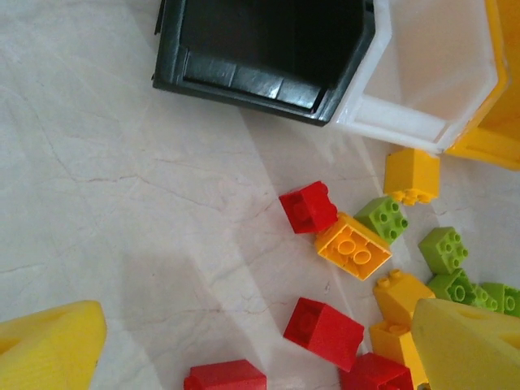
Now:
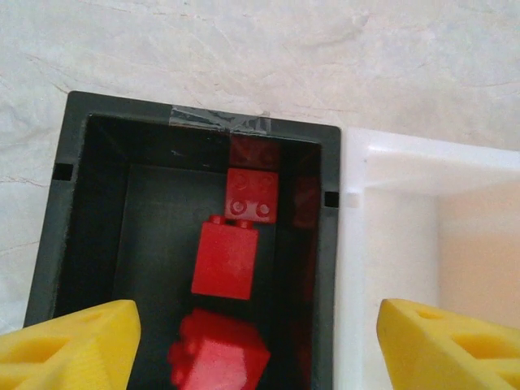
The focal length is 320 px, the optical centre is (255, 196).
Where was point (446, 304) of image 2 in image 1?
[404, 69]
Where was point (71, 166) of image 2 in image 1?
out of view
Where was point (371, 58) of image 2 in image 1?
out of view
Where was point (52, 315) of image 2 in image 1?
on the gripper
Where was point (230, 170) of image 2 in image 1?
out of view
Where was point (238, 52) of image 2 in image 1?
out of view
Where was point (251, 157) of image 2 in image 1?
out of view
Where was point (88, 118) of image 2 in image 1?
out of view
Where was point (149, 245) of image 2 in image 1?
out of view
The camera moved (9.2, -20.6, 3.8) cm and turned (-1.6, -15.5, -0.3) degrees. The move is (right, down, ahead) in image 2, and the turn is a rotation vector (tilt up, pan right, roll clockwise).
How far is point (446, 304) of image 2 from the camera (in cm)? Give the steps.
Match in image 1: (404, 69)
Lens distortion: small
Corrected for the turn = (404, 69) rotated by (1.6, 15.5, 0.3) degrees = (532, 34)
Disparity in y = 34 − 304 = -270 px
Pixels from centre = 34 − 196 = -162 px
Depth = (focal length × move down − pixels from centre × move ahead) ÷ disparity = (320 × (-20.6) − (-162) × 3.8) ÷ (-270) = (-6592 − (-615.6)) ÷ (-270) = -5976.4 ÷ (-270) = 22.1 cm
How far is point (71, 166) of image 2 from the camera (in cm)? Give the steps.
Match in image 1: out of view, so can't triangulate
Estimated depth ≈ 12.6 cm
